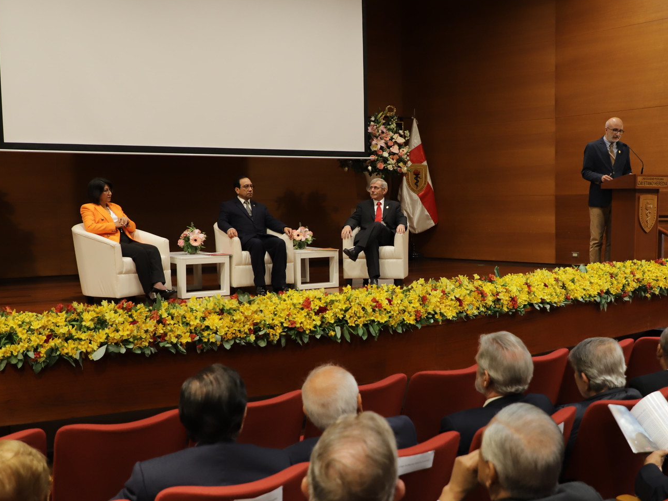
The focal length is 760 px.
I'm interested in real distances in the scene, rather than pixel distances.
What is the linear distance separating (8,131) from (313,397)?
16.0ft

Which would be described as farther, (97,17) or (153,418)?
(97,17)

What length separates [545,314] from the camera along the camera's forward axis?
5.24 metres

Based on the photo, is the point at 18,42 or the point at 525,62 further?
the point at 525,62

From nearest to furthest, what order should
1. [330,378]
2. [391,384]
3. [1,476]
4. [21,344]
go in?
[1,476] < [330,378] < [391,384] < [21,344]

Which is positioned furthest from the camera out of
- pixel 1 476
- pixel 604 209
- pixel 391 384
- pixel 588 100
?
pixel 588 100

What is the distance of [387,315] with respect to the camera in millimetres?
4418

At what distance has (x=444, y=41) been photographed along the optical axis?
33.0 ft

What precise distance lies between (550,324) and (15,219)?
5305mm

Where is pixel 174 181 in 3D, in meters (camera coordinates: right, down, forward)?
(-1.71, -0.74, 8.48)

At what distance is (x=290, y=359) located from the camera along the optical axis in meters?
4.21

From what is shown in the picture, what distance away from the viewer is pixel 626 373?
153 inches

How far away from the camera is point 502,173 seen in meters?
9.49

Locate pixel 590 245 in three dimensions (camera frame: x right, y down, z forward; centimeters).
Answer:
(257, -6, 748)

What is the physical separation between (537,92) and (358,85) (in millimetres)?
2512

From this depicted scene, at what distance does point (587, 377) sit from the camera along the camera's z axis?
266 centimetres

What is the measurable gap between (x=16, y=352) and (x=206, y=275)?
475 cm

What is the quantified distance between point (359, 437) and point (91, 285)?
474cm

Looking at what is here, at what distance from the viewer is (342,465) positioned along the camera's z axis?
138 cm

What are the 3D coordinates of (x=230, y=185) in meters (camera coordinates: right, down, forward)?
(-1.15, -0.72, 8.78)

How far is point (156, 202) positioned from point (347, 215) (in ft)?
7.90

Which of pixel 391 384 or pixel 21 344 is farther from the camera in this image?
pixel 21 344

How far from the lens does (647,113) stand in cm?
798
